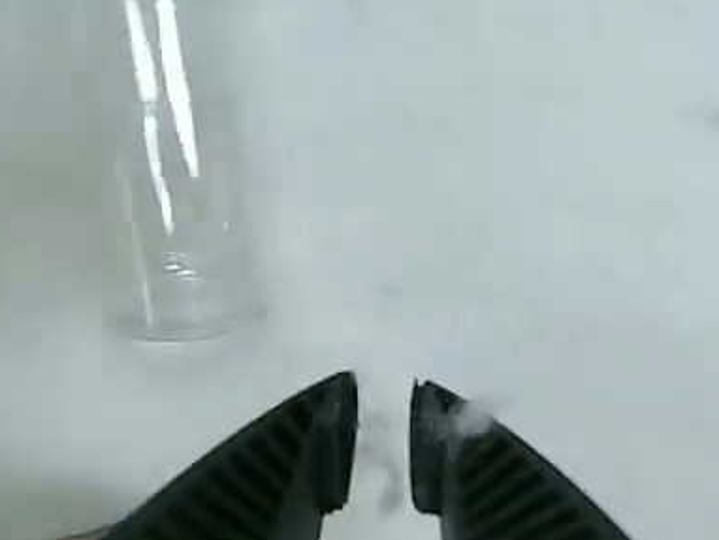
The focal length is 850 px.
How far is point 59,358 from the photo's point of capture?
0.758 feet

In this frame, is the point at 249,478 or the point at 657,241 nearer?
the point at 249,478

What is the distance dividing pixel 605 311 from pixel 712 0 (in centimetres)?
8.0

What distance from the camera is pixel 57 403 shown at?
0.23 meters

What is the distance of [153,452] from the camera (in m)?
0.24

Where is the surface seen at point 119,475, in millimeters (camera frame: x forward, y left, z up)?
(240, 67, -57)

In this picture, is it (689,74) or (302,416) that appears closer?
(302,416)

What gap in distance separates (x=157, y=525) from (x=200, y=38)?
13.9 cm

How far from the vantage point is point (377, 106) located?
0.691 ft

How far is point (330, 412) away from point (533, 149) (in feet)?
0.37

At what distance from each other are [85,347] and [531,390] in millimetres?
120

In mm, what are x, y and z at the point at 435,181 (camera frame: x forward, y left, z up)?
(214, -19, 22)

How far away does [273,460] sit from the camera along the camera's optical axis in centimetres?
11.5

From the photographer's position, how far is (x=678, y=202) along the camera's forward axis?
21.4 centimetres

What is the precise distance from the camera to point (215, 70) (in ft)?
0.69

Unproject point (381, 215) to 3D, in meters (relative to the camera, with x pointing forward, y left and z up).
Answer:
(0.217, -0.006, 0.014)

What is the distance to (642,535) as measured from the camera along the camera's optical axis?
0.782 feet

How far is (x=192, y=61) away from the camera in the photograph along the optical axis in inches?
8.28

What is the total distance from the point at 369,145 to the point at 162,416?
0.306 ft

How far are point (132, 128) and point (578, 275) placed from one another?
11.9cm

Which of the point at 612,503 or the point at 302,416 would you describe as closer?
the point at 302,416
